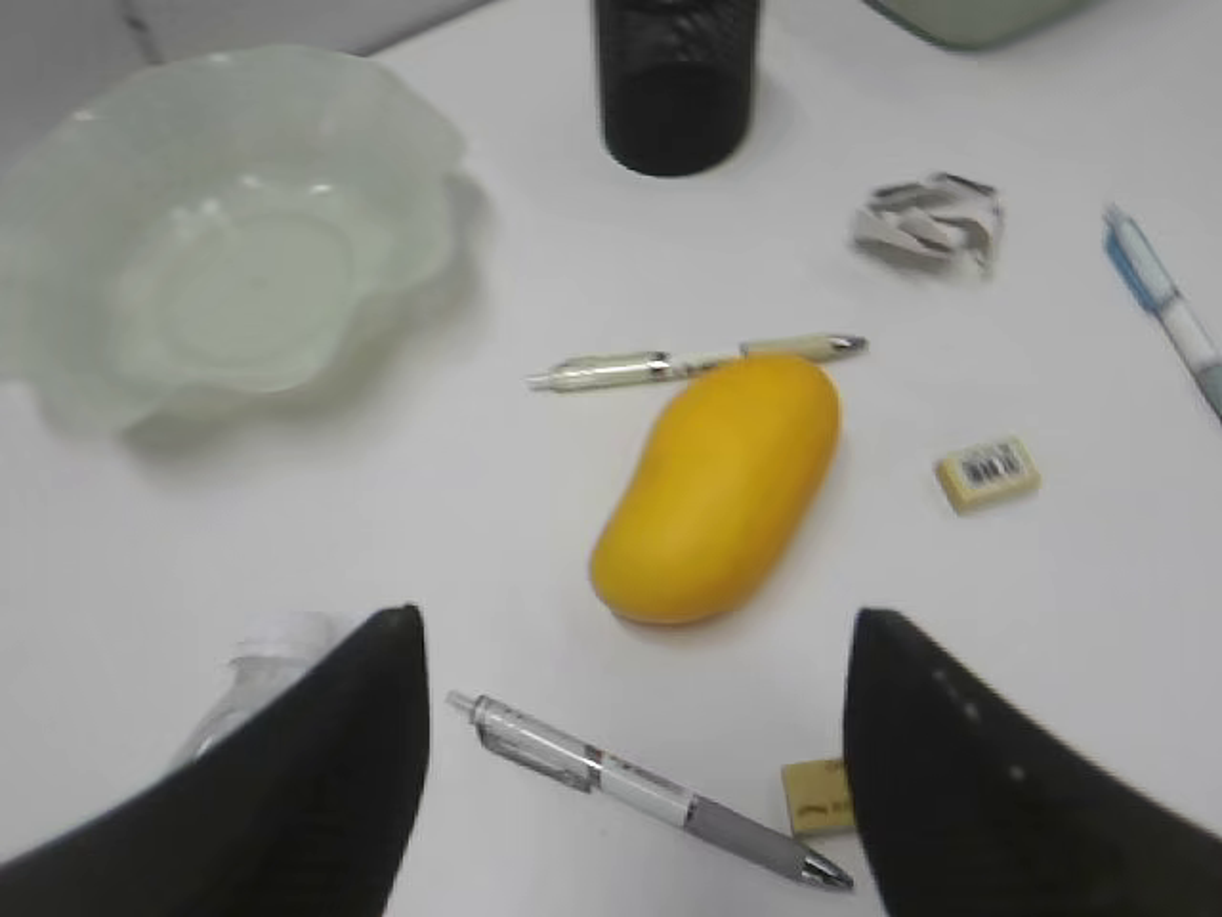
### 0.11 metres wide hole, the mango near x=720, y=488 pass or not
Yes.

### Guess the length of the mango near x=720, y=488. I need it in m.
0.111 metres.

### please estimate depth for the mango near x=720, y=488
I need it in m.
0.323 metres.

